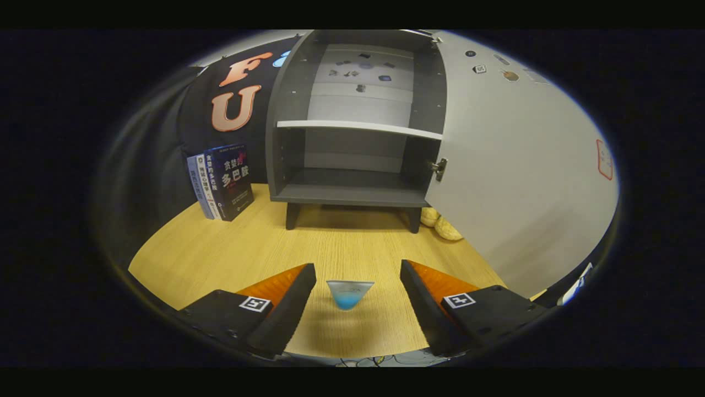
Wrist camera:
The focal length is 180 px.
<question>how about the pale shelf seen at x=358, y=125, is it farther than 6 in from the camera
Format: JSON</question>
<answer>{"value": true}</answer>
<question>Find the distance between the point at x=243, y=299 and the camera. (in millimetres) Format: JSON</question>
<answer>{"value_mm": 68}</answer>
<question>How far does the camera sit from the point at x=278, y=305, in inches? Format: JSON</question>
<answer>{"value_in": 3}</answer>
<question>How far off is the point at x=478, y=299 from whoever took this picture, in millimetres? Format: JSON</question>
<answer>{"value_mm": 64}</answer>
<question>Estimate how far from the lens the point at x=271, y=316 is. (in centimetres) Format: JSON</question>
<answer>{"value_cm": 6}</answer>
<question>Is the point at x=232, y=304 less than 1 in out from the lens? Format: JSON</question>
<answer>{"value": false}</answer>
